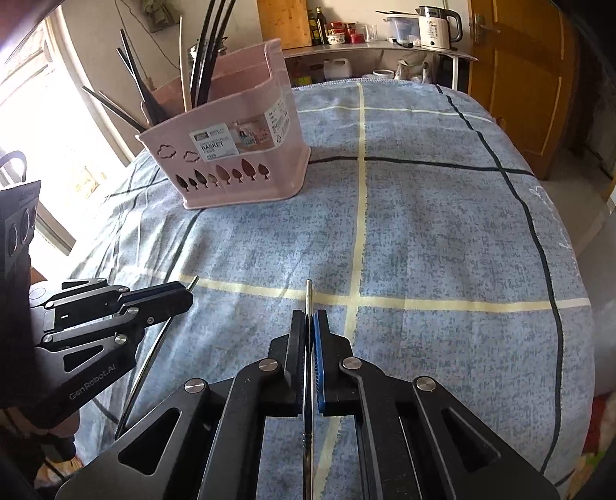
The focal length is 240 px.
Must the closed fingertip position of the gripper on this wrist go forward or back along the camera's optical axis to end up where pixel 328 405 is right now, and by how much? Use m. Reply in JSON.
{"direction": "back", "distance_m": 0.063}

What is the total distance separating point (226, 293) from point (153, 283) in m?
0.09

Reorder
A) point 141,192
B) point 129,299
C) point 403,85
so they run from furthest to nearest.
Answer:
point 403,85 → point 141,192 → point 129,299

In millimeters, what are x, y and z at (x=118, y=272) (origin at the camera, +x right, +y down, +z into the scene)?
(-229, 17, 221)

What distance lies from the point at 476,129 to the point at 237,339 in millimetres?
380

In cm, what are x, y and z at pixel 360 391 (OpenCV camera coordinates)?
(1.7, 4.3, 6.6)

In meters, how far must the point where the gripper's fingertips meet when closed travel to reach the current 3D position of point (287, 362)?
0.05

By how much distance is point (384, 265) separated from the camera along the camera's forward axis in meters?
0.16

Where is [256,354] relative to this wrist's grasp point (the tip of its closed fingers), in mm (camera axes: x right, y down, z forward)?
(-33, 25, 12)

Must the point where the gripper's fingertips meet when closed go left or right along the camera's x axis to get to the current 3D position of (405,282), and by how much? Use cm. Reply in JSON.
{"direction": "right", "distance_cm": 6.4}

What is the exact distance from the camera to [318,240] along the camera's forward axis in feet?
0.59

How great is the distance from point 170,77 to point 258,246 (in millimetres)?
1801

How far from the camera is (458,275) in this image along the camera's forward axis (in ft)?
0.45

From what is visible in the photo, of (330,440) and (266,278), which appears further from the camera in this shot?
(266,278)

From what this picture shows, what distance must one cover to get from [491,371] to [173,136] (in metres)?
0.30

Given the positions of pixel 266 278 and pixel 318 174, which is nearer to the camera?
pixel 266 278

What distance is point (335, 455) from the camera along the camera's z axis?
9.7 cm

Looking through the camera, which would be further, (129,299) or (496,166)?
(496,166)

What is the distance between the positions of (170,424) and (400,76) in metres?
1.55

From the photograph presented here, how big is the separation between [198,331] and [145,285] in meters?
0.09

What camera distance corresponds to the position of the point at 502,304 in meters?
0.12

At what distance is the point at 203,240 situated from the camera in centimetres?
21.0

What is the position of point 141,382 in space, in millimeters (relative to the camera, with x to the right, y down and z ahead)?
(-122, 92, 126)

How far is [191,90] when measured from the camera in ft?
0.48

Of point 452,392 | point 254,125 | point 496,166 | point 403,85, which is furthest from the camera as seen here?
point 403,85

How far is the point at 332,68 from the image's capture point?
1.05 metres

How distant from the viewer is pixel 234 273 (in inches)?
7.16
